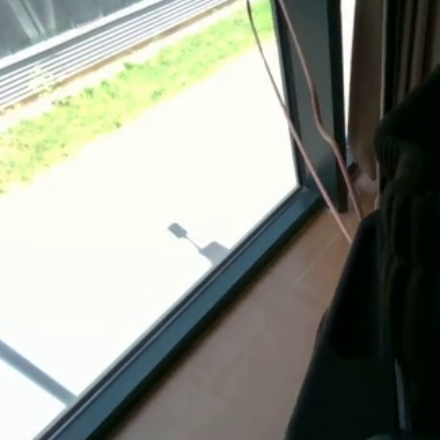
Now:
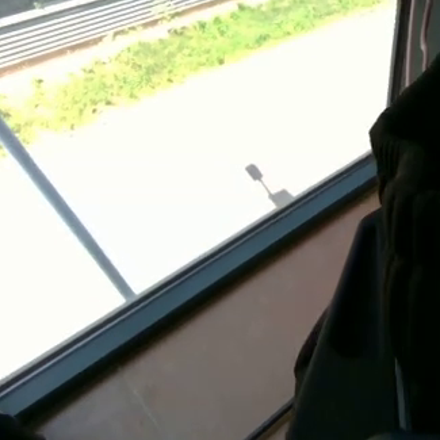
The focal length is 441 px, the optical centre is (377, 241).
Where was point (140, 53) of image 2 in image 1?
[24, 132]
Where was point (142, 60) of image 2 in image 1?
[29, 138]
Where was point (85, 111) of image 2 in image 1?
out of view
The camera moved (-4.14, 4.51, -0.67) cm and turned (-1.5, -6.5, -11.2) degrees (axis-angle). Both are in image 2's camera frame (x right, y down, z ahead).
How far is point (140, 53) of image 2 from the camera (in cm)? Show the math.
Match in image 1: (24, 132)
Lens distortion: too large to triangulate
Estimated depth: about 104.3 cm
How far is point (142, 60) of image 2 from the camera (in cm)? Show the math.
Match in image 1: (29, 138)
Lens distortion: too large to triangulate
Estimated depth: about 105.4 cm
